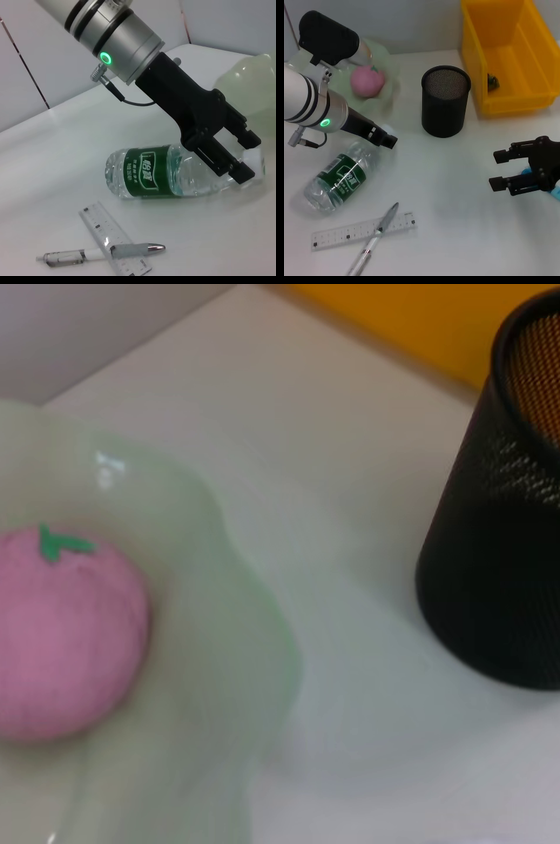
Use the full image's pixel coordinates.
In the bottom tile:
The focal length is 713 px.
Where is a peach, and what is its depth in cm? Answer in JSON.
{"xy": [34, 631], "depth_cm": 19.1}
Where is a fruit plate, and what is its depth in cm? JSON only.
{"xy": [112, 470], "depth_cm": 23.7}
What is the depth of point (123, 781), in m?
0.22
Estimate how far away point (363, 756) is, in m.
0.23
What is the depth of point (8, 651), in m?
0.19
